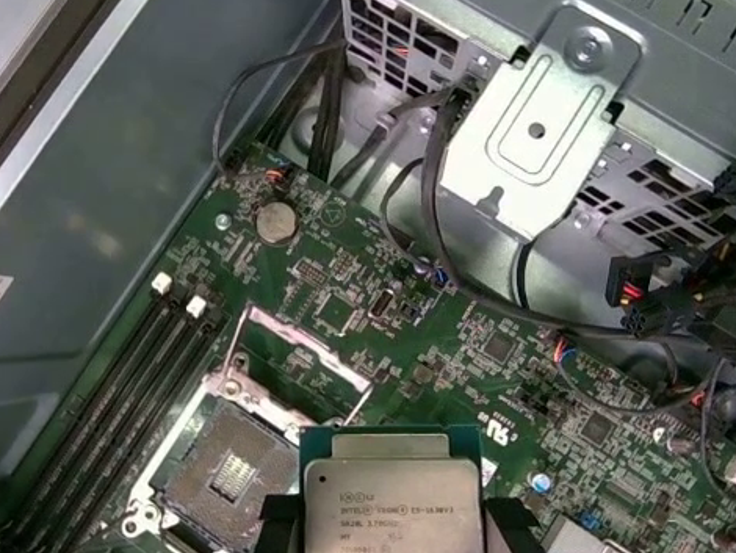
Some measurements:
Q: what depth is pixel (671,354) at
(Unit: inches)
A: 11.8
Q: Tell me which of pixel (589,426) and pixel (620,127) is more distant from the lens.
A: pixel (589,426)
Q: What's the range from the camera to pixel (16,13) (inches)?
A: 13.0
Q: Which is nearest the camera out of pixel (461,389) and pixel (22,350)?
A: pixel (22,350)
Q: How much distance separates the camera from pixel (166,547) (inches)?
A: 11.5
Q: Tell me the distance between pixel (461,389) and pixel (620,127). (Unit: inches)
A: 5.4
